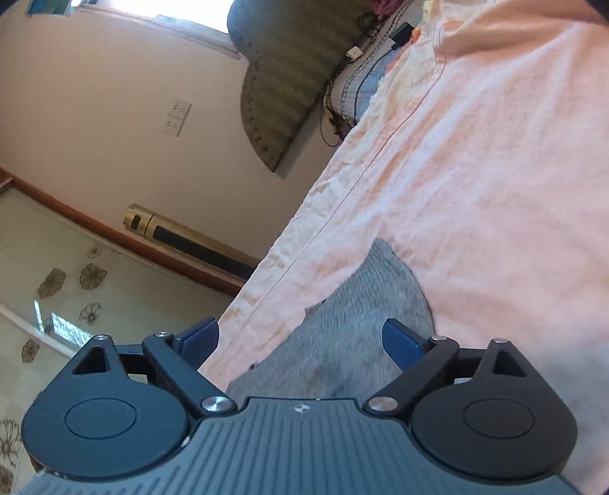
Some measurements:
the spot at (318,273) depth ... 0.35 m
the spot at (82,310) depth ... 0.98 m
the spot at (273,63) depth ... 0.97 m
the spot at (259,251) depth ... 1.49 m
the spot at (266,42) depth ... 0.91 m
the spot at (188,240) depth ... 1.19 m
